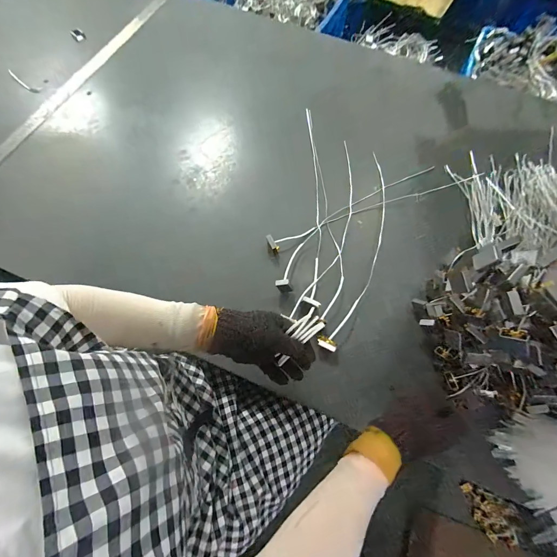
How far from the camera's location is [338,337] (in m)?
0.560

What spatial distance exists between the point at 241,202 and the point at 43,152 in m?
0.465

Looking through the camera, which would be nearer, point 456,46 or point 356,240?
point 356,240

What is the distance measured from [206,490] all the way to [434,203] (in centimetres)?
68.6

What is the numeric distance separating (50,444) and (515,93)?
1183mm

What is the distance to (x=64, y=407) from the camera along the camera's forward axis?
0.209 m

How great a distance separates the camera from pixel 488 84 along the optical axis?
863 millimetres

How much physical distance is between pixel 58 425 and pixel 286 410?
1.386ft

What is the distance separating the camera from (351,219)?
0.681 meters

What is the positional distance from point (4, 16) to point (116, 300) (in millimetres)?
1062

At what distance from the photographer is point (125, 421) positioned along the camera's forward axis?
245 mm

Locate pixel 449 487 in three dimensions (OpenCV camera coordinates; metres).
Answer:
(0.634, 0.780, 1.158)

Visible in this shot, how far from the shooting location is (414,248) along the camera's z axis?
0.668 meters

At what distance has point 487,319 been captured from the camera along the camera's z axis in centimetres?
42.7

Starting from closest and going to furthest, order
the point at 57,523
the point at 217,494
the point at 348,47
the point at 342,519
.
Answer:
the point at 57,523 < the point at 342,519 < the point at 217,494 < the point at 348,47

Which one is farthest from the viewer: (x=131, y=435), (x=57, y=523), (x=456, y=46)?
(x=456, y=46)

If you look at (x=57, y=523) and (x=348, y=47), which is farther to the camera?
(x=348, y=47)

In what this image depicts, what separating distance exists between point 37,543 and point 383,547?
1308 millimetres

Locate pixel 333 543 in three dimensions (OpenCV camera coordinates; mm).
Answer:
(59, 291, 333)

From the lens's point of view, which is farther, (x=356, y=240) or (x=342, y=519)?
(x=356, y=240)

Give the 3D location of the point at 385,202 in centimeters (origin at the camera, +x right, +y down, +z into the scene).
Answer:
(23.4, -16.8, 68.3)

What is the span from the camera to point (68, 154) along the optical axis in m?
0.673

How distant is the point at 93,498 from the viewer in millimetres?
189
